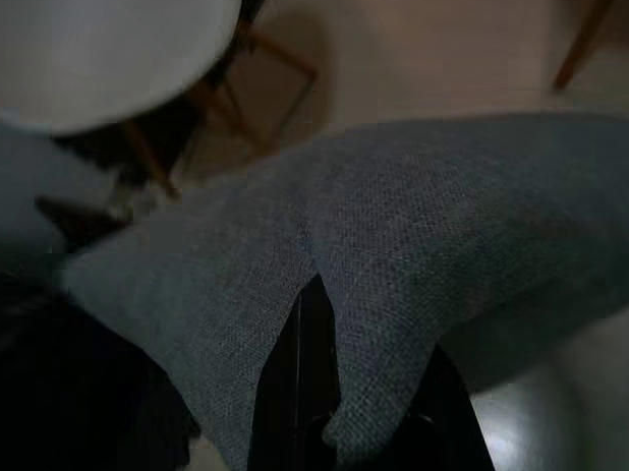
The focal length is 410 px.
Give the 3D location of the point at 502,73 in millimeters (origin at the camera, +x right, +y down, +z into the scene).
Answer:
(398, -342, 866)

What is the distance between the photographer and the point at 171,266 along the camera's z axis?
0.505 feet

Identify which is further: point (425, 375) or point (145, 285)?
point (145, 285)

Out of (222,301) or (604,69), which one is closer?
(222,301)

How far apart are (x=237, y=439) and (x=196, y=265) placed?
56 millimetres

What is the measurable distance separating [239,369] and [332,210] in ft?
0.155

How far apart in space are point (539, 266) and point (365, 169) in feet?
0.149

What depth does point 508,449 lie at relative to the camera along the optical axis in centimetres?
59.9

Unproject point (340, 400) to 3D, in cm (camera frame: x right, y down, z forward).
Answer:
(0.4, 2.5, 6.3)

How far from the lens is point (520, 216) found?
0.277 ft

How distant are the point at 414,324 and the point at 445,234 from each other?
0.018 m

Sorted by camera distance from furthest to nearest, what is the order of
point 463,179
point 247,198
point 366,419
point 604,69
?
point 604,69, point 247,198, point 463,179, point 366,419

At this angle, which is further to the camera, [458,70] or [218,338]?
[458,70]

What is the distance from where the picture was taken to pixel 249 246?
0.403 ft

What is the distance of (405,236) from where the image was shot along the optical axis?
0.076 metres

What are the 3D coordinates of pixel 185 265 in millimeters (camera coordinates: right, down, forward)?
(-44, 10, 143)

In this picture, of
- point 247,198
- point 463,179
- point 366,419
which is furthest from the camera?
point 247,198

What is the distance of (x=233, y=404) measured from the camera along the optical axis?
10.5cm

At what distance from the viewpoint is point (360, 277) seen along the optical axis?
7.3cm

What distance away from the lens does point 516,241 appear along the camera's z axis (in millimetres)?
83

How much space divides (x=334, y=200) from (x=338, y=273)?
0.083 ft

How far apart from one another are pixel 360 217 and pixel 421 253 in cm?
1.7

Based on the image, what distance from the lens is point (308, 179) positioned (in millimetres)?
123
